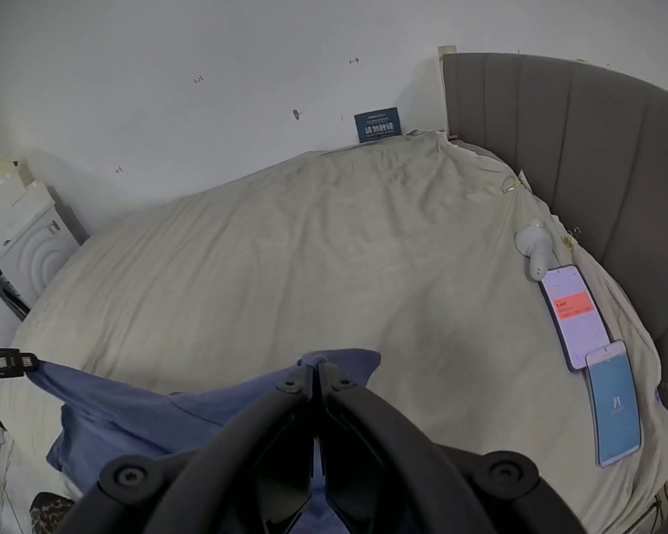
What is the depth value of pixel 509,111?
Around 17 in.
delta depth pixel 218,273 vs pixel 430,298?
Around 7 in deeper.
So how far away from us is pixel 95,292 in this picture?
24 in or so.
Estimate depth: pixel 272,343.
The depth is 15 in.
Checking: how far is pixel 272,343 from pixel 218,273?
My estimate is 9 in.
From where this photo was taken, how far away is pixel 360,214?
Roughly 22 in.
